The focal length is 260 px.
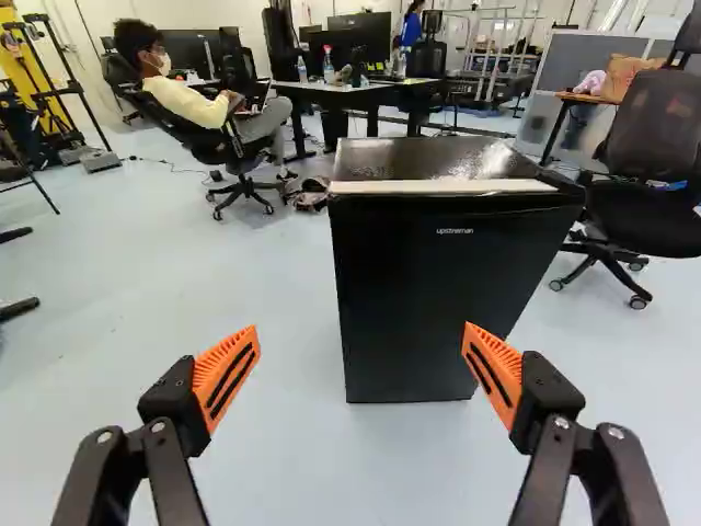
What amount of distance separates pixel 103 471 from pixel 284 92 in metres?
2.315

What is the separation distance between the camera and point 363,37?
200.3 centimetres

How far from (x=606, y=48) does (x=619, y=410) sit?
3.156m

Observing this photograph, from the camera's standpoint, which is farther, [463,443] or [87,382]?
[87,382]

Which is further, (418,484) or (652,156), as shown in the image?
(652,156)

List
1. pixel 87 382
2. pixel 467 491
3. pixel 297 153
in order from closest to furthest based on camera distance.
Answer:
pixel 467 491 < pixel 87 382 < pixel 297 153

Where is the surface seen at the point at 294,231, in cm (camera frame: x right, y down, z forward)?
(-49.3, -31.2, 191.3)

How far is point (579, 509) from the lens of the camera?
715 mm

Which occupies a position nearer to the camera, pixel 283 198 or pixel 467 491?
pixel 467 491

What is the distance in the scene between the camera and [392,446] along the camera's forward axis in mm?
848

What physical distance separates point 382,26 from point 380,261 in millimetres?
2440

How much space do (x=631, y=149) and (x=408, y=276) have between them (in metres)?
1.452

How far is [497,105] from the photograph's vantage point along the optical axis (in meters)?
5.002

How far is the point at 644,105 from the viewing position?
1.132m

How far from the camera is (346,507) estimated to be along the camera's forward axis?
729 mm

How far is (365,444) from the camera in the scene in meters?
0.854

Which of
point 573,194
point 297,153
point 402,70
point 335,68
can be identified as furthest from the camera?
point 297,153

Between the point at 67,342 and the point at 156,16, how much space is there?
6.096m

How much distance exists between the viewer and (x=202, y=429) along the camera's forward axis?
0.119m

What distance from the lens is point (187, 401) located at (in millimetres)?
110

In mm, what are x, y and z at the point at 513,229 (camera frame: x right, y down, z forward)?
(290, -86, 500)

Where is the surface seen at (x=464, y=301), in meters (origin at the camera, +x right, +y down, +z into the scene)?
(0.247, 0.065, 0.625)

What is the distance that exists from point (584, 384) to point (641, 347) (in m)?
0.399
